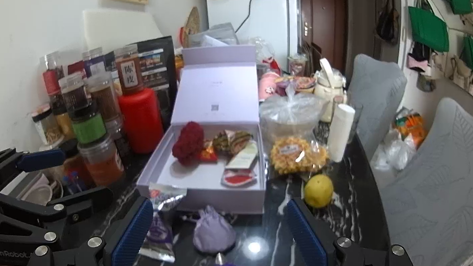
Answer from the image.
Operator: gripper aperture needed for the red pompom at (187,148)?
Robot: 5.4 cm
Operator: From end to end, how long is the red pompom at (187,148)?
Robot: 9.2 cm
Operator: Hey, which is nearer the camera, the red pompom at (187,148) or the lilac drawstring pouch at (213,233)?
Robot: The lilac drawstring pouch
Operator: Say which is more distant from the camera: the yellow fruit at (319,188) or the lilac box at (217,92).
Robot: The lilac box
